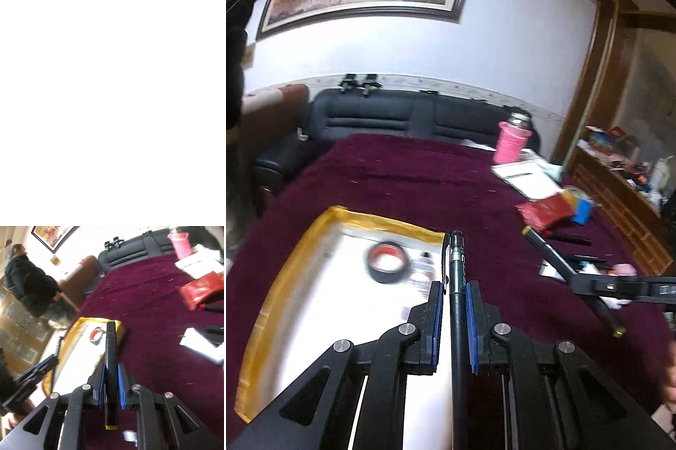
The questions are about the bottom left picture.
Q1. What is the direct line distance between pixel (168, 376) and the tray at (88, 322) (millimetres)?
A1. 304 mm

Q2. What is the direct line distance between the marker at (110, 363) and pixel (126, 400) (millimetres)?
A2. 55 mm

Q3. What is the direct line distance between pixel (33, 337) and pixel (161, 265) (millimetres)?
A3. 3105 mm

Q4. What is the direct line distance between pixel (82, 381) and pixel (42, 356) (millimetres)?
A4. 2956 mm

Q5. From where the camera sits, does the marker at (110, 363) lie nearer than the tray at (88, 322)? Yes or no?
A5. yes

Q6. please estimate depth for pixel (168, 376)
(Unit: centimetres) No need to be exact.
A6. 17 cm

